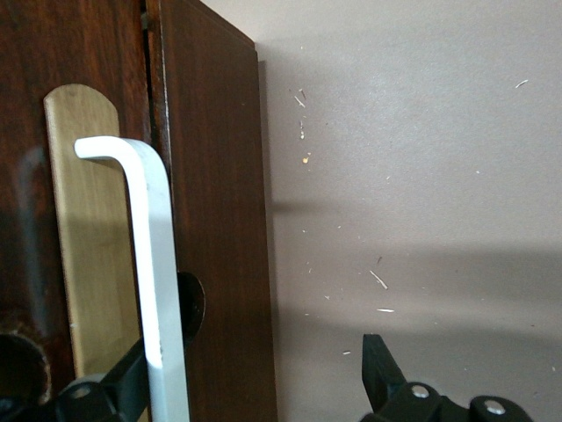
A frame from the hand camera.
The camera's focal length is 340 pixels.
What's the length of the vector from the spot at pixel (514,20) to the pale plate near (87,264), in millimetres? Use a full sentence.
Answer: The Euclidean distance from the spot at pixel (514,20) to the pale plate near (87,264) measures 256 millimetres.
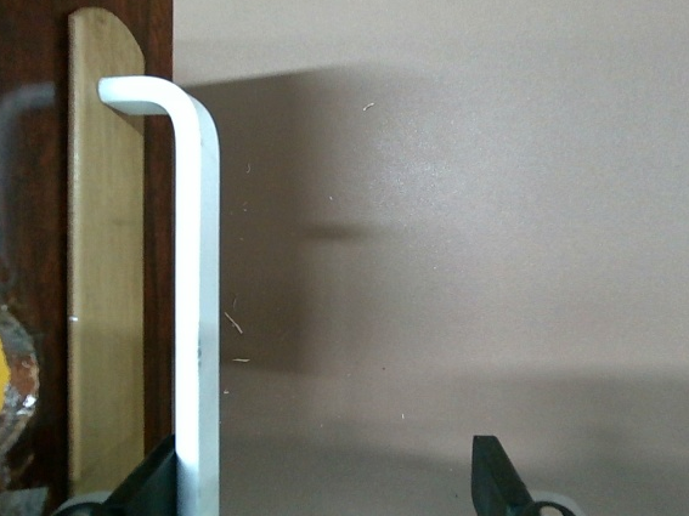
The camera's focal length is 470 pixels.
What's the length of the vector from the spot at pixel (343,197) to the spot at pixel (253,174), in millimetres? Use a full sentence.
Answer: The Euclidean distance from the spot at pixel (343,197) to the spot at pixel (253,174) measures 58 millimetres.
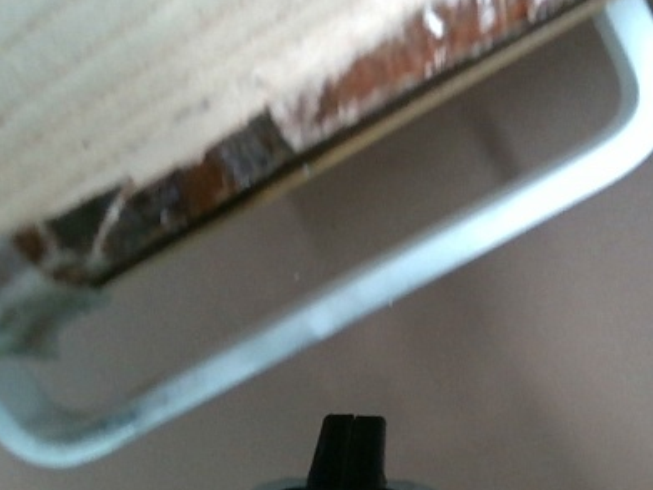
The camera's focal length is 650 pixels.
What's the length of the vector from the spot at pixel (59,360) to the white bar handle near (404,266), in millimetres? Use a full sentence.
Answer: The Euclidean distance from the spot at pixel (59,360) to the white bar handle near (404,266) measures 232 millimetres.
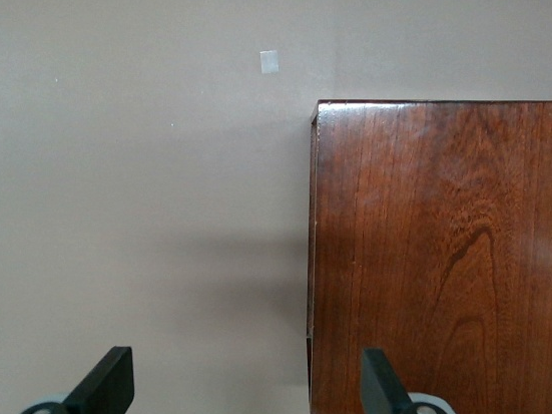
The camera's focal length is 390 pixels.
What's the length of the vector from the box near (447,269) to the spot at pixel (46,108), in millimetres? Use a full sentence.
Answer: The Euclidean distance from the box near (447,269) to the spot at pixel (46,108) measures 584 millimetres.
